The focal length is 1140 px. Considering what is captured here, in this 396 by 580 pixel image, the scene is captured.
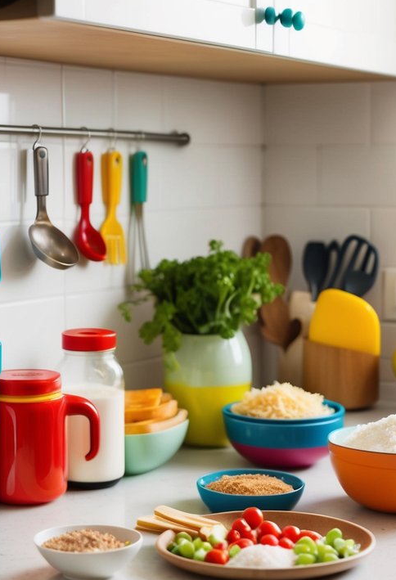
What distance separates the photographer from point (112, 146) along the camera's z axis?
2.06 metres

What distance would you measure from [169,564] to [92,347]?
45 cm

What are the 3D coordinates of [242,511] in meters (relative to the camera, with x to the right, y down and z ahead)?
(0.06, 0.30, 1.56)

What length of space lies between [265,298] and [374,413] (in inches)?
16.9

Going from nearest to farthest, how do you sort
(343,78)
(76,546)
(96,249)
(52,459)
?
(76,546), (52,459), (96,249), (343,78)

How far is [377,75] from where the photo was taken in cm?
231

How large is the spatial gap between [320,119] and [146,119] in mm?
535

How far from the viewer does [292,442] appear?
1.86m

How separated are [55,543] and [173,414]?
570 millimetres

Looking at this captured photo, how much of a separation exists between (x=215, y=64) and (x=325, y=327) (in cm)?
62

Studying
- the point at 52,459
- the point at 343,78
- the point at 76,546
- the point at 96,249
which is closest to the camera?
the point at 76,546

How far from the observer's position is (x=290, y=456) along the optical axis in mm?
1875

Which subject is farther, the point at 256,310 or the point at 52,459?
the point at 256,310

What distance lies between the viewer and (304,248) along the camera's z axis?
2541mm

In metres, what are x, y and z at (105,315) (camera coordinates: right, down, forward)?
(-0.17, 0.05, 2.06)

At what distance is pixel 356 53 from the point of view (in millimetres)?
2086

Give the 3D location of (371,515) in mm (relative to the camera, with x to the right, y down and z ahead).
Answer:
(250, 326, 1637)

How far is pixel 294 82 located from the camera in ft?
8.19

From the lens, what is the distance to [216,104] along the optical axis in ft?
7.83

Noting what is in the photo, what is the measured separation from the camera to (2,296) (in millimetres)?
1808

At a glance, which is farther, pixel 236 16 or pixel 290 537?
pixel 236 16

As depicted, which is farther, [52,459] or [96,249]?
[96,249]

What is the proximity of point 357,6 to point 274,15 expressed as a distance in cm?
39
